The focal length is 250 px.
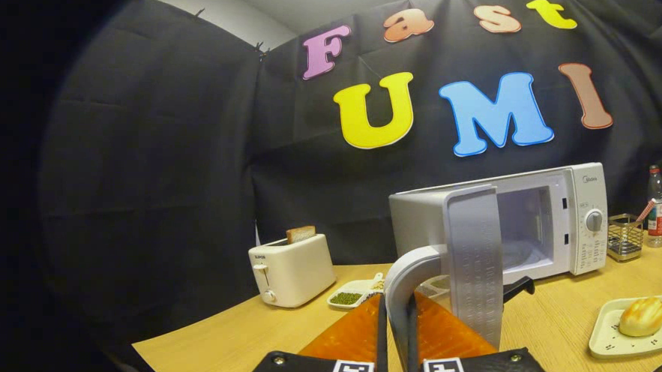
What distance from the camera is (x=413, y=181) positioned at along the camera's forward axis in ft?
2.43

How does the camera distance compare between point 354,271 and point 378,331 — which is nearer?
point 378,331

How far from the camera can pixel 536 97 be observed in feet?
1.74

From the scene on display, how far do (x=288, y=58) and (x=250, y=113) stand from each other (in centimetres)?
38.4

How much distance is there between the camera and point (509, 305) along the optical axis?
0.861ft

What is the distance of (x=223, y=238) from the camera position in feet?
2.90

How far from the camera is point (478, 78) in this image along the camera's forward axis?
2.101ft

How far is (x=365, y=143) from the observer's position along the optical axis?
0.84m

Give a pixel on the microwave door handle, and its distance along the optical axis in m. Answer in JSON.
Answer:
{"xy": [401, 280], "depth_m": 0.116}

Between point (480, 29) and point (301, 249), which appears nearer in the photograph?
point (301, 249)

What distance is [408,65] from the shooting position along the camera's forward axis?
30.95 inches

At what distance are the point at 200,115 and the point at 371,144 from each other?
2.395ft

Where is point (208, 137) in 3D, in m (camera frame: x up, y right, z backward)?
(0.229, -0.524, -0.923)

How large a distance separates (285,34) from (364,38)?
1526mm

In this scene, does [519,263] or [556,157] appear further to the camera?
[556,157]

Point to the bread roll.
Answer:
[643, 315]

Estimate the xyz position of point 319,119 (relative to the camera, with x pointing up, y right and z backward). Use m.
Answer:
(0.301, -0.058, -0.954)

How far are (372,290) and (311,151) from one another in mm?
646

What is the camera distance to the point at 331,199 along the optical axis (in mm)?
894
